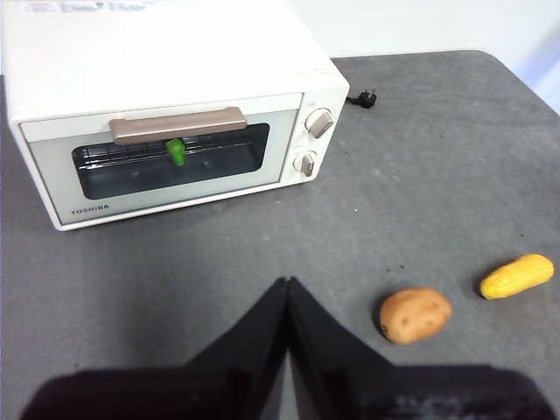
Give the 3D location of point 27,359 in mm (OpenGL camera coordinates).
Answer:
(-274, -157, -421)

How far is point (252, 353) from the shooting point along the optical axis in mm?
83

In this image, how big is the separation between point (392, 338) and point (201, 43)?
42.5 centimetres

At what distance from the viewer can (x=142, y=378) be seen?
0.06 meters

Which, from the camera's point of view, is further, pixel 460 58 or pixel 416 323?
pixel 460 58

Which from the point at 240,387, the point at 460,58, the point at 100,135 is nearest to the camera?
the point at 240,387

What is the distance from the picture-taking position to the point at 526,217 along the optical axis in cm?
70.4

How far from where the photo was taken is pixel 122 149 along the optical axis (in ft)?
1.42

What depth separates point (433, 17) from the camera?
0.94 m

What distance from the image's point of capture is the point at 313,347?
0.279 ft

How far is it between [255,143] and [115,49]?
18.9 centimetres

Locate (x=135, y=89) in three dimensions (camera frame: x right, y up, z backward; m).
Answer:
(-0.153, 0.122, -0.404)

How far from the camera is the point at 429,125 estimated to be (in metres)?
0.82

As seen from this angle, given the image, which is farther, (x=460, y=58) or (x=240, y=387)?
(x=460, y=58)

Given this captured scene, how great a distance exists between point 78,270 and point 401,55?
858 mm

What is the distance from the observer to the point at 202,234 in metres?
0.56

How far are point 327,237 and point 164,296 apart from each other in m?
0.24

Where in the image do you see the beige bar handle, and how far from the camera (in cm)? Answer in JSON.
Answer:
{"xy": [177, 127], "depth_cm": 39.9}

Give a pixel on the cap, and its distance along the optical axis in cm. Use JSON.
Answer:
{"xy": [176, 151], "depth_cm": 47.5}
